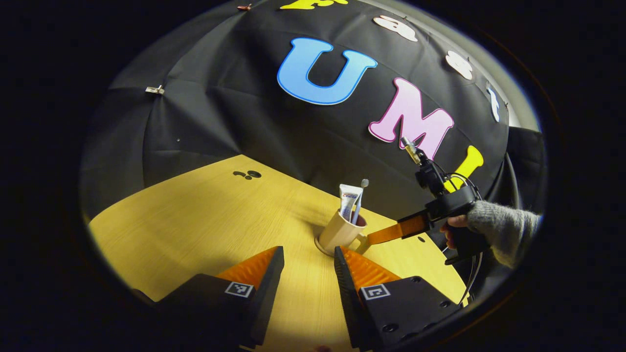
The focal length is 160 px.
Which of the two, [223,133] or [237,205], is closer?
[237,205]

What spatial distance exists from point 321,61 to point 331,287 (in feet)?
2.402

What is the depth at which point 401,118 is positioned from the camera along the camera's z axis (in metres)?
0.486

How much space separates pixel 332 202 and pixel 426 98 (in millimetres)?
643

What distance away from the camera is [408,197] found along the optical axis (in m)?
0.638

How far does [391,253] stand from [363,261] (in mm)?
375

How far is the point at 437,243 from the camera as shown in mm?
753

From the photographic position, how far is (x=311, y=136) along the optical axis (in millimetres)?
562

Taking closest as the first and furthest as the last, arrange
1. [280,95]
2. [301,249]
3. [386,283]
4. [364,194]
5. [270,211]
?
1. [386,283]
2. [301,249]
3. [270,211]
4. [280,95]
5. [364,194]

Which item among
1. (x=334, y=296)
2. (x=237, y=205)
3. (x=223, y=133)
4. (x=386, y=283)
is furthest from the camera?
(x=223, y=133)

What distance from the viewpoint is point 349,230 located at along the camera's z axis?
286 mm

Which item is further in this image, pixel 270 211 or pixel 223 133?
pixel 223 133

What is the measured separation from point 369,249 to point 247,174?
18.18 inches

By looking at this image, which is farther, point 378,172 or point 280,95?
point 378,172

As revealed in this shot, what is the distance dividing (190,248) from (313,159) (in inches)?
21.02

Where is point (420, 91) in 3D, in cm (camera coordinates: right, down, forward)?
(43.7, -40.8, 42.4)

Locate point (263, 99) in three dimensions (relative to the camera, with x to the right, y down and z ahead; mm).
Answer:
(-182, -338, 487)

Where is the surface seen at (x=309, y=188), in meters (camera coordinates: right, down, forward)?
(-0.014, 0.043, 0.632)

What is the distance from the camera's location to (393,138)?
0.526 meters

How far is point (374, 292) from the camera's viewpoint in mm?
63

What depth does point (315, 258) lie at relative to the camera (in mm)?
275

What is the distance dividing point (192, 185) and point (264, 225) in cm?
21.0

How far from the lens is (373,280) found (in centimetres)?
8.3
